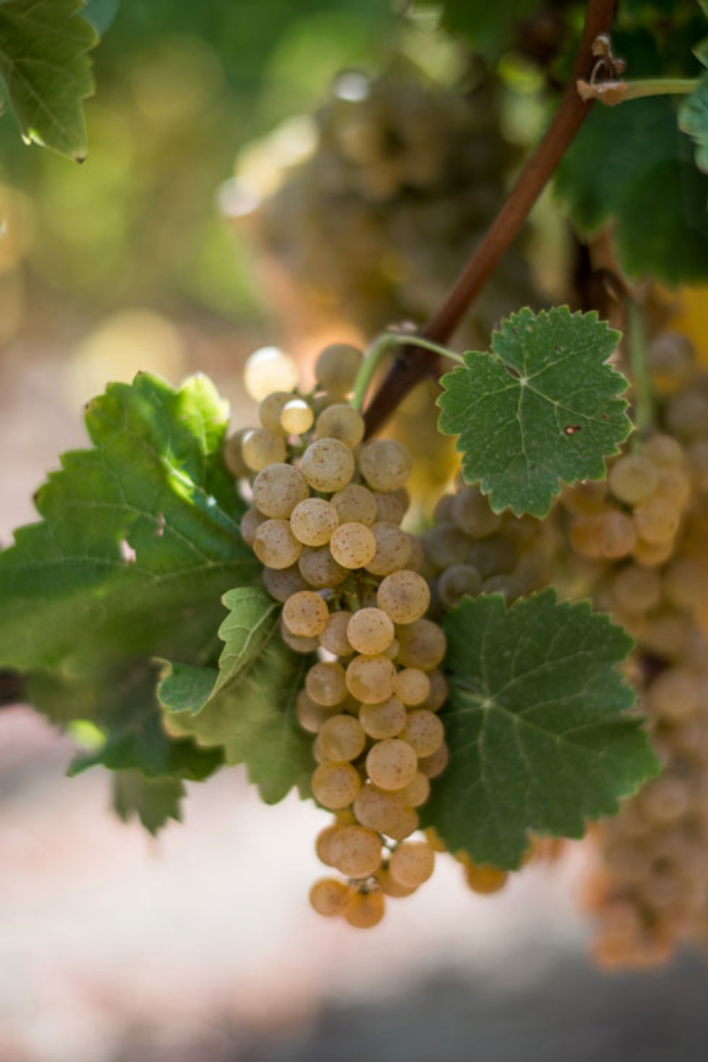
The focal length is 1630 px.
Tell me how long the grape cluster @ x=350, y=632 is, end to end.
0.148 m

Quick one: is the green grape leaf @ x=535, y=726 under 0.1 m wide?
yes

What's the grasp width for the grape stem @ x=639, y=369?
0.004 m

